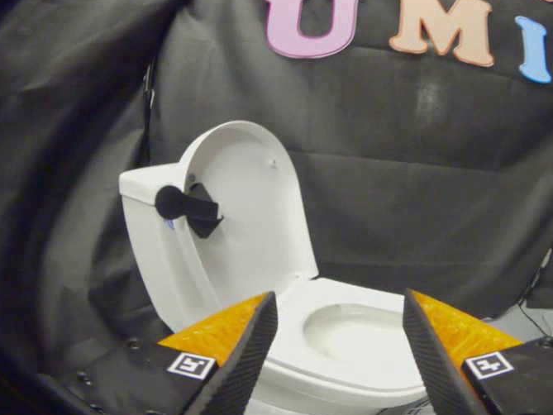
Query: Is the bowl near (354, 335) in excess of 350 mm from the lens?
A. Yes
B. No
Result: A
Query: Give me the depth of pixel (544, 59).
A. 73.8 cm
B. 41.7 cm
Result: B
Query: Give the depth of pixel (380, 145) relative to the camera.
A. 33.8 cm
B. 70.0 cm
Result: B
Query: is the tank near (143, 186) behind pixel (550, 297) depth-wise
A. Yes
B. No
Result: B
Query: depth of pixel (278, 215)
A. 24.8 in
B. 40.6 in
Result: A
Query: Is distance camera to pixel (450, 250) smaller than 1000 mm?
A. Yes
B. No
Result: A
